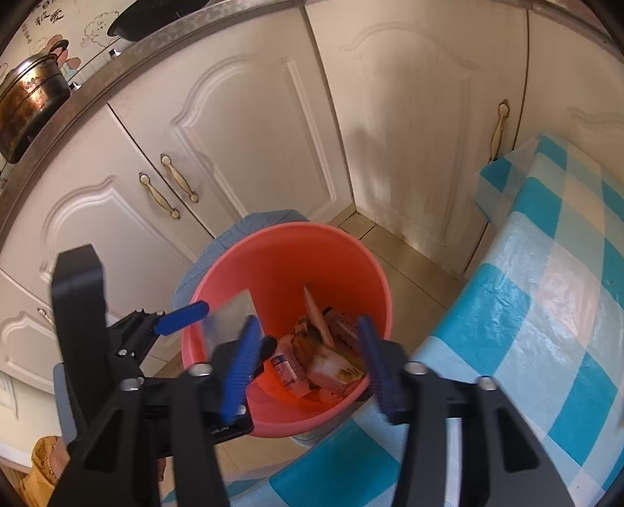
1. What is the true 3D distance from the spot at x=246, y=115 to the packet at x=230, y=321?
Approximately 15.9 in
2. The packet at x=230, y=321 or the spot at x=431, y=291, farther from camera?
The spot at x=431, y=291
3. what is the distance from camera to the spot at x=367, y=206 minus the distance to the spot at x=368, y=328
Approximately 25.9 in
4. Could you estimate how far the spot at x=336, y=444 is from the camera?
Approximately 3.6 in
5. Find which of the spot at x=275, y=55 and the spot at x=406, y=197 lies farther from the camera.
The spot at x=406, y=197
